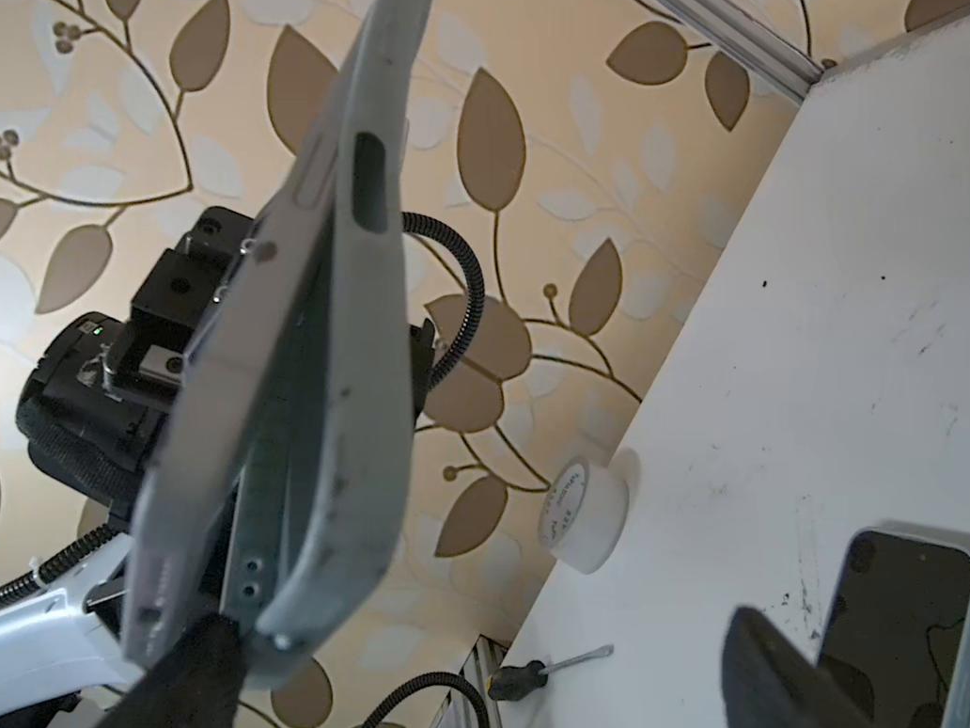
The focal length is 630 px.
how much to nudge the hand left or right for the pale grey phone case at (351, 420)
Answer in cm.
Compared with the fingertips, the pale grey phone case at (351, 420) sits off to the side by 1.4 cm to the left.
